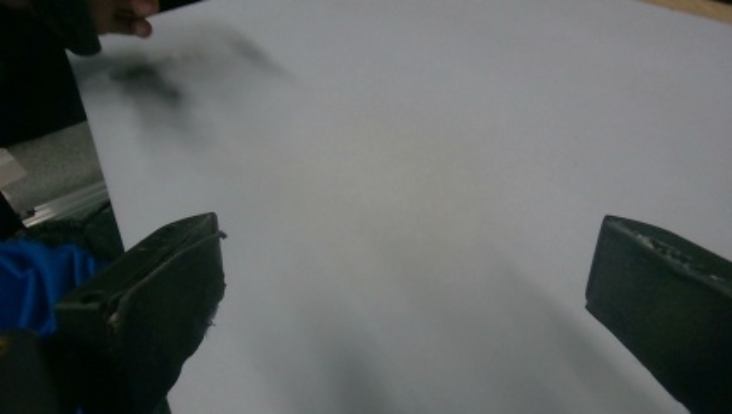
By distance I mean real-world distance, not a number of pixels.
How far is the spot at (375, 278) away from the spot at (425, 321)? In the real scene, the spot at (375, 278) and the spot at (425, 321) are separated by 0.034 metres, point to point.
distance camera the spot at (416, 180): Relative to the camera, the spot at (416, 180) sits at a depth of 0.241 metres.
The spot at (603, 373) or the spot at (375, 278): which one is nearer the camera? In this photo, of the spot at (603, 373) and the spot at (375, 278), the one closer to the camera is the spot at (603, 373).
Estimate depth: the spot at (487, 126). From the viewpoint of this photo, the spot at (487, 126) is 0.269 metres away.
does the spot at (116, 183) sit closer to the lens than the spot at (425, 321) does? No
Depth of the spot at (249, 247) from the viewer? As far as I can tell, the spot at (249, 247) is 0.217 metres from the camera.
